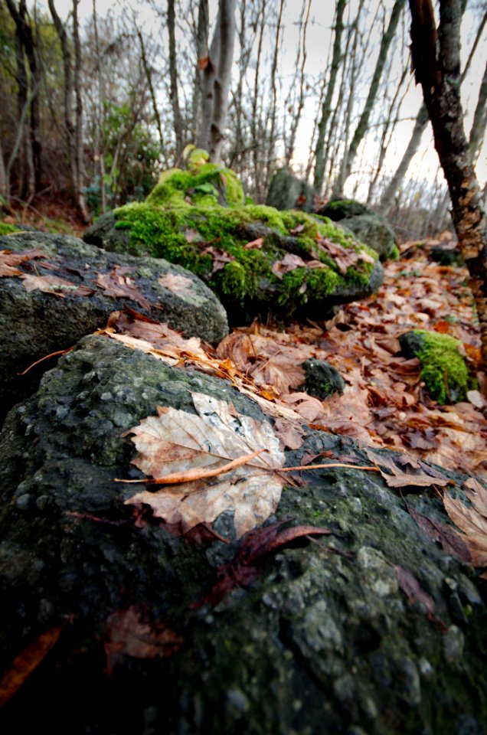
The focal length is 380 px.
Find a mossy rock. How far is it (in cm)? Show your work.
Position in the image: (233, 248)
Edges: (109, 213), (377, 287)
Span in pixels = sqrt((377 - 109)^2 + (287 - 213)^2) = 278 px
Actual span: about 72.0 cm
Depth = focal length * actual span / span in pixels = 380 * 72.0 / 278 = 98.4 cm
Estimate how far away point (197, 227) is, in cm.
96.4
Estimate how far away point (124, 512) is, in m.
0.337
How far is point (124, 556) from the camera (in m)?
0.323
